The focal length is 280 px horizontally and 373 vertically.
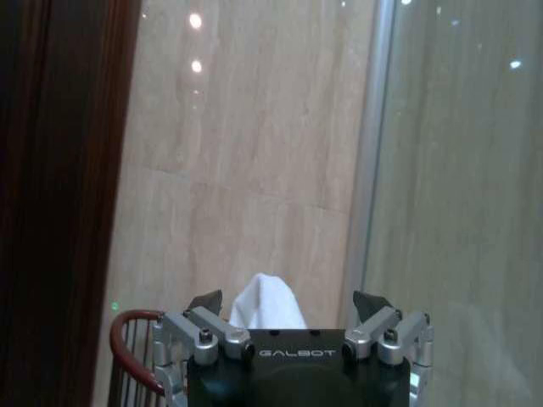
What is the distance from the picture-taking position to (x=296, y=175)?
62.6cm

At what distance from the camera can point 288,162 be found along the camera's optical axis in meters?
0.62

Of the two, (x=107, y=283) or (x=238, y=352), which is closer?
(x=238, y=352)

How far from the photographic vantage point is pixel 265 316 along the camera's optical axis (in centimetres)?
45.2

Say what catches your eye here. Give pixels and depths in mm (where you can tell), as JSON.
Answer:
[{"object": "towel", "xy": [269, 300], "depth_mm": 468}, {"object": "shower panel", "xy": [458, 187]}]

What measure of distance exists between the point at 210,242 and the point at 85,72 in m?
0.39

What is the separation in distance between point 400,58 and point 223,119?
41.7 centimetres

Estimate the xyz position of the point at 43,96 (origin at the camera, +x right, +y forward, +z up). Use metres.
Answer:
(-0.491, 0.569, 0.180)

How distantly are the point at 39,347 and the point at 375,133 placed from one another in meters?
0.82

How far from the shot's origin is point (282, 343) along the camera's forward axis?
5.43 inches

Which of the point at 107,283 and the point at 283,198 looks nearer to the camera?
the point at 107,283

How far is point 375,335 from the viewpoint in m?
0.14

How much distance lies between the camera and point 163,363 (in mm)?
148

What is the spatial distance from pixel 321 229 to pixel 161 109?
397 mm

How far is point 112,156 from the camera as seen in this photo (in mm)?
497

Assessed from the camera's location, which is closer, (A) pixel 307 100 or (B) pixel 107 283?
(B) pixel 107 283

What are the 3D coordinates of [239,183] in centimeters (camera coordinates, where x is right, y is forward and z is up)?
(-7.7, 58.8, 4.2)

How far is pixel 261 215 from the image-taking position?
1.980ft
